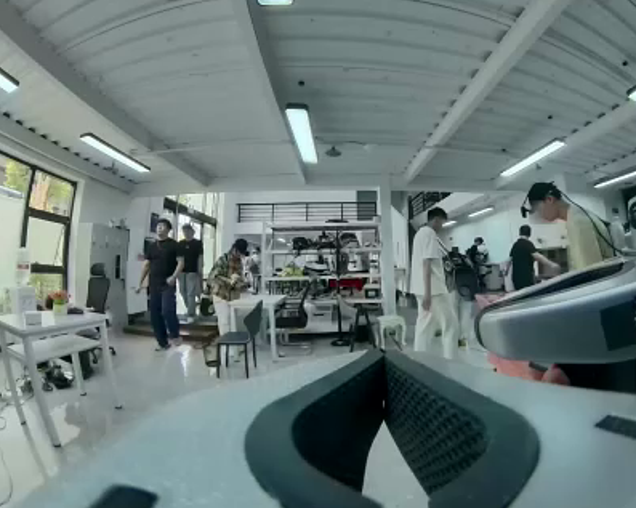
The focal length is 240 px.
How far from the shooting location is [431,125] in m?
2.517

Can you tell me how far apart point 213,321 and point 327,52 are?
4257 millimetres

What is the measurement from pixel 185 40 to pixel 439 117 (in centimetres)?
266.5

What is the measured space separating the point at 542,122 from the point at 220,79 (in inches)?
145.91

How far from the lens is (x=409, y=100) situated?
210.5 centimetres

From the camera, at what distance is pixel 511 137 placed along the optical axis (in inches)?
94.52

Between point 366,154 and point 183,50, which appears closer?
point 183,50

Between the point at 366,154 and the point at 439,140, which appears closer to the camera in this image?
the point at 439,140

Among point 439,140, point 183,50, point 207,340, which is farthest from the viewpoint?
point 207,340

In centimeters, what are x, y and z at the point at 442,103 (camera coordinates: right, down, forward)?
(126.4, -162.3, 205.7)

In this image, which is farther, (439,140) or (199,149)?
(199,149)

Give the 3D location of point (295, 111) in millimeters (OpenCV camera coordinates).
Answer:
(-239, -1218, 1931)

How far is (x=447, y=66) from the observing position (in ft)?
5.055

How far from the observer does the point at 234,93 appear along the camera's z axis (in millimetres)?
2178

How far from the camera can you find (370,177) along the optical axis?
4.288 m

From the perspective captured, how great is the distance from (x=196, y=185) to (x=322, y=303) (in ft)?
10.812

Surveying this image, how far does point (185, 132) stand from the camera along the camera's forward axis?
287.7 centimetres

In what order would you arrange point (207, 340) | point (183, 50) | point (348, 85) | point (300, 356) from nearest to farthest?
point (183, 50) → point (348, 85) → point (300, 356) → point (207, 340)

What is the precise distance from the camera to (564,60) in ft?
3.293

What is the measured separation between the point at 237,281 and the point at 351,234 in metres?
1.845

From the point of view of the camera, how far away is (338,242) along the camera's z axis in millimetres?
3702

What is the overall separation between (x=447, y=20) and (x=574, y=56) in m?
1.270

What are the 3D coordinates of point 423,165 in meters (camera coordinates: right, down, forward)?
(1.630, -1.405, 3.413)
